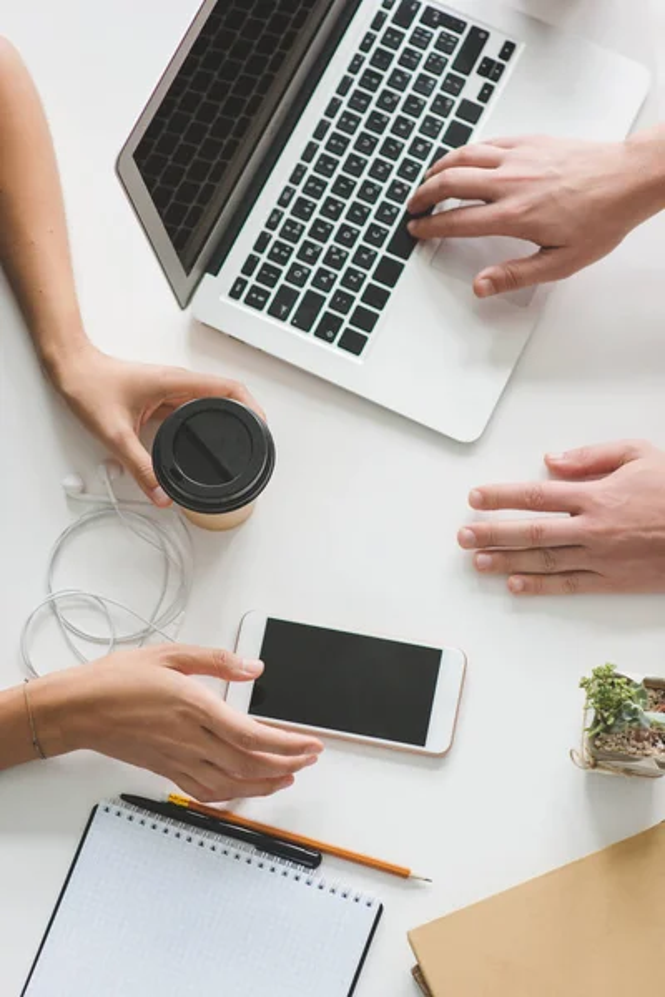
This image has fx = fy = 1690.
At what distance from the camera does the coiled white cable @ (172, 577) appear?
Around 1.072 m.
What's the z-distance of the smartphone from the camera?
Around 1.043 m.
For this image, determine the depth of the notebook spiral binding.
Around 1.031 m.
